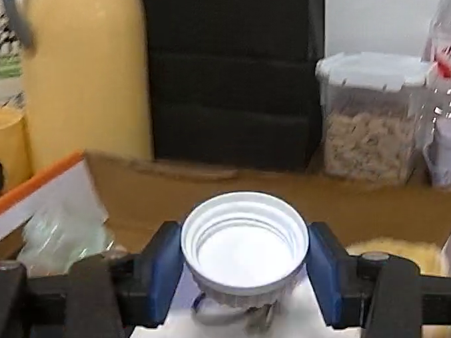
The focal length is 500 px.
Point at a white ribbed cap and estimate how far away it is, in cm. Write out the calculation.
Position in the image: (242, 246)
Endpoints: (180, 236), (304, 265)
Apparent span = √((304 − 180)² + (265 − 236)²) = 127 px
Real span ≈ 3.4 cm
Depth = focal length × real span / apparent span = 500 × 3.4 / 127 = 13.4 cm
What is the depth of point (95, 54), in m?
0.463
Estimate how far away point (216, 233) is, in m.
0.138
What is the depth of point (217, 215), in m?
0.141
